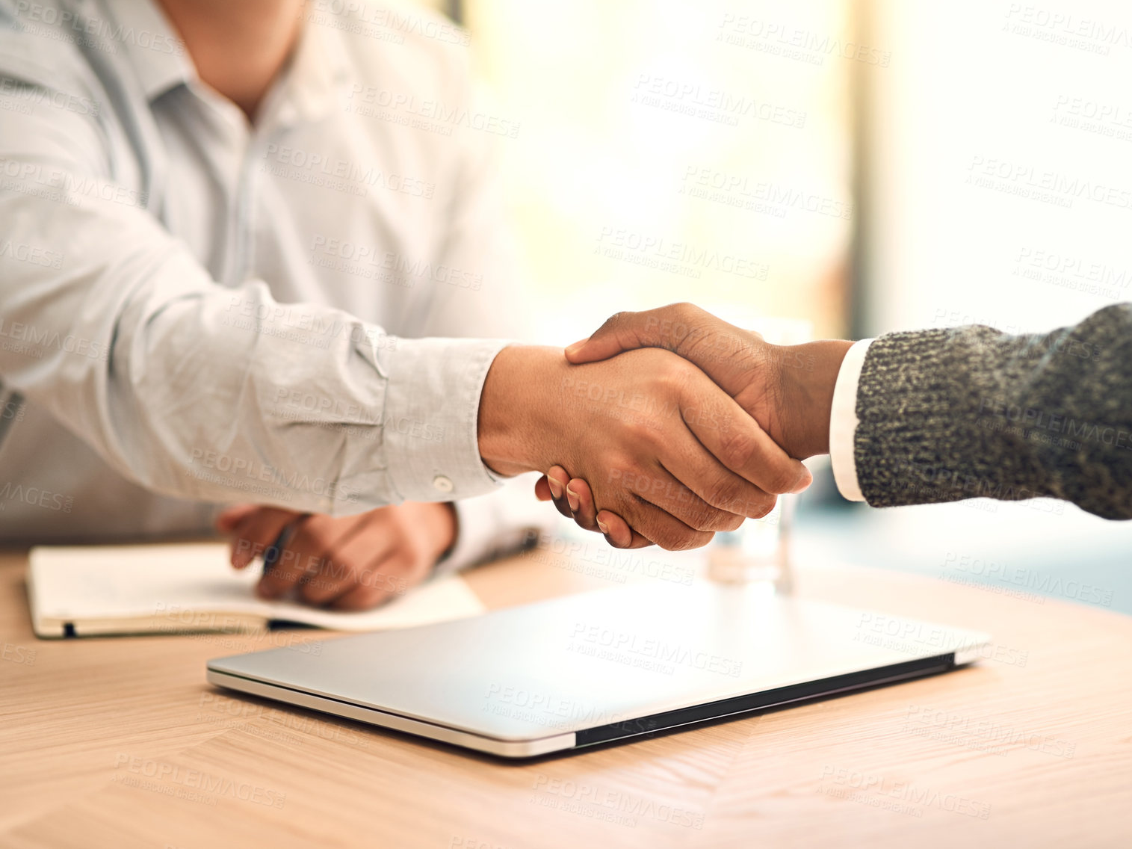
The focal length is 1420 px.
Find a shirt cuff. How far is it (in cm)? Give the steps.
Location: (436, 417)
Endpoints: (432, 500), (440, 339)
Apparent size = sqrt((440 - 432)**2 + (500 - 339)**2) = 161 px
True size ~ 8.9 cm
Depth = focal length * true size / apparent size = 1420 * 8.9 / 161 = 78.5 cm
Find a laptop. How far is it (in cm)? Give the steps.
Location: (601, 667)
Endpoints: (220, 686), (983, 641)
Apparent size = sqrt((983 - 220)**2 + (686 - 641)**2) = 764 px
True size ~ 36.4 cm
Depth = focal length * true size / apparent size = 1420 * 36.4 / 764 = 67.7 cm
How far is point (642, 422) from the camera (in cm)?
78.3
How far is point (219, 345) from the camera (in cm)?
79.7
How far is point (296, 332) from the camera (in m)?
0.791
